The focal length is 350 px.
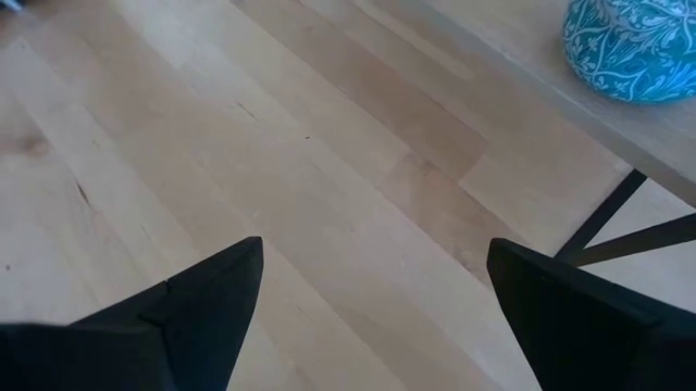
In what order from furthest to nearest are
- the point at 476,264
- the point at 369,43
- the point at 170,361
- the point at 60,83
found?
1. the point at 60,83
2. the point at 369,43
3. the point at 476,264
4. the point at 170,361

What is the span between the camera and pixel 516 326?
93 millimetres

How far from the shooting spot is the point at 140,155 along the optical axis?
0.337 metres

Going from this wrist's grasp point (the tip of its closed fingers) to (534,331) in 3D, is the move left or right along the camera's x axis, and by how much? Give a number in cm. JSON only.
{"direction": "right", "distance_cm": 3.5}

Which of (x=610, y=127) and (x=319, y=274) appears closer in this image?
(x=610, y=127)

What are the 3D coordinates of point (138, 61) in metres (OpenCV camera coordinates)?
(-0.222, -0.143, 0.373)

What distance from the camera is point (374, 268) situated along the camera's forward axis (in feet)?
0.918

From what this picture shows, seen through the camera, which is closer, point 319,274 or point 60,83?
point 319,274

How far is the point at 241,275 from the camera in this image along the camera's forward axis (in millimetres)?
88

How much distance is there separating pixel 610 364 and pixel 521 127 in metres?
0.272

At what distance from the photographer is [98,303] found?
29.7 cm

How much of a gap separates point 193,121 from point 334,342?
24.3 centimetres

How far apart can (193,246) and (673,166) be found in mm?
312

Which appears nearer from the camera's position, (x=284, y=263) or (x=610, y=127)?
(x=610, y=127)

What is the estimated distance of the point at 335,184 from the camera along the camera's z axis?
1.001ft

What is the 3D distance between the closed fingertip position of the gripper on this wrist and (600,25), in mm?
110

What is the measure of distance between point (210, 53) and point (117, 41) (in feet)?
0.376

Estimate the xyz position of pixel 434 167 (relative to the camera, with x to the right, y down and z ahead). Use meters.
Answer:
(0.074, -0.023, 0.299)

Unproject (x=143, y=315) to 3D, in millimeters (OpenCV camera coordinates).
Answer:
(-35, 21, 61)

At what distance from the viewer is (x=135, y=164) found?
33.5cm

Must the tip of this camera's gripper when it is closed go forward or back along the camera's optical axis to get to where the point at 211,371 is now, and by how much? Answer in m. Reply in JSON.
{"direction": "back", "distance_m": 0.034}

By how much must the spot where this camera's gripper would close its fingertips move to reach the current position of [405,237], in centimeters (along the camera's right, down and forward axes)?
(3.7, 1.6, 17.5)

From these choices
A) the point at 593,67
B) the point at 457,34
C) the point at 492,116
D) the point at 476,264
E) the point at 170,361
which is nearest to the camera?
the point at 170,361

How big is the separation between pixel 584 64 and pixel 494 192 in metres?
0.163

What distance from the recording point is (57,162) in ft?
1.138

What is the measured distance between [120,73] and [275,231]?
0.252 metres

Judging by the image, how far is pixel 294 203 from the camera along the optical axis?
0.304 m
